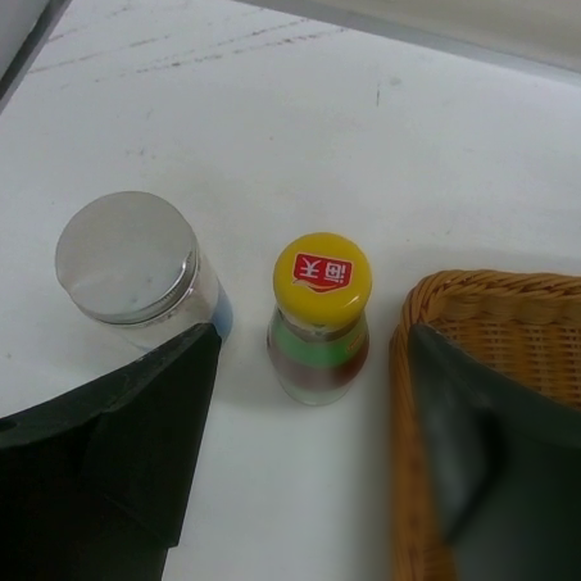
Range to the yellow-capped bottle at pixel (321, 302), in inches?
Approx. 6.4 inches.

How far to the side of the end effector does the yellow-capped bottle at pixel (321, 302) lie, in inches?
Right by 0.1 inches.

